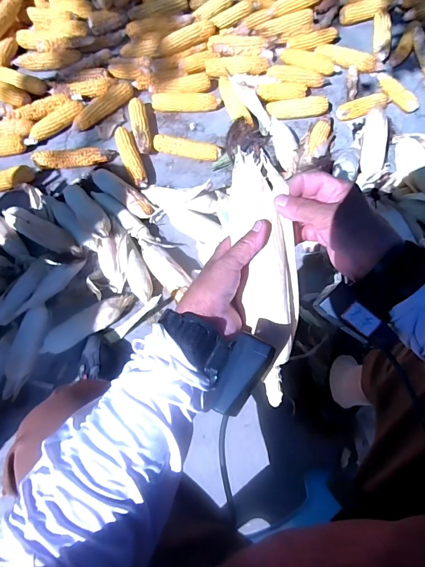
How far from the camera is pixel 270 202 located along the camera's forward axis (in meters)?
0.33

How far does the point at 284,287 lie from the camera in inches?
13.03

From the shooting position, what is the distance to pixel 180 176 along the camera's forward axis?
37.66 inches

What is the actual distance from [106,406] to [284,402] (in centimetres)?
54.3

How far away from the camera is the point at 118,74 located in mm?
1028

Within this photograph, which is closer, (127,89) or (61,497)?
(61,497)

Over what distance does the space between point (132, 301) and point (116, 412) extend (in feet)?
1.81

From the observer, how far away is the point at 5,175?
35.92 inches

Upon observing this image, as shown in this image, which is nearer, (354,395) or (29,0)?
(354,395)

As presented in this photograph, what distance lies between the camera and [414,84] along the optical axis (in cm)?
103.5

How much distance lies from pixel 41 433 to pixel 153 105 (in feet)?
3.16

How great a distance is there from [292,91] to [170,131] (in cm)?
37.3

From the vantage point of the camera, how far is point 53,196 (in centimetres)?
90.4

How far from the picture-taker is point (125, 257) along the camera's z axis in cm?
80.9

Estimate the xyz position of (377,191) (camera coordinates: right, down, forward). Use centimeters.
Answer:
(38.6, -21.5, 78.6)

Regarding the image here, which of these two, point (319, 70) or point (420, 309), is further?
point (319, 70)

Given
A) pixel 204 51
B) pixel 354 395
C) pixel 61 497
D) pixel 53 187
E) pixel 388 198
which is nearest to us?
pixel 61 497

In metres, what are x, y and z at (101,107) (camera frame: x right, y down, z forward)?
(-0.328, -0.517, 0.991)

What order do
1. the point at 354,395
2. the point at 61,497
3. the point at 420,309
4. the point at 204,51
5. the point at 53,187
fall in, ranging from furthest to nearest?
the point at 204,51, the point at 53,187, the point at 354,395, the point at 420,309, the point at 61,497

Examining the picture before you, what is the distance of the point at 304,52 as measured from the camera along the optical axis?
1.02 metres

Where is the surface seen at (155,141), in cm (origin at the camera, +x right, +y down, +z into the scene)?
(-15.8, -39.4, 93.6)

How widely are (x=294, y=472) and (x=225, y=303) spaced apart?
555mm

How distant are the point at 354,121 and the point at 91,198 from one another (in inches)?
29.42
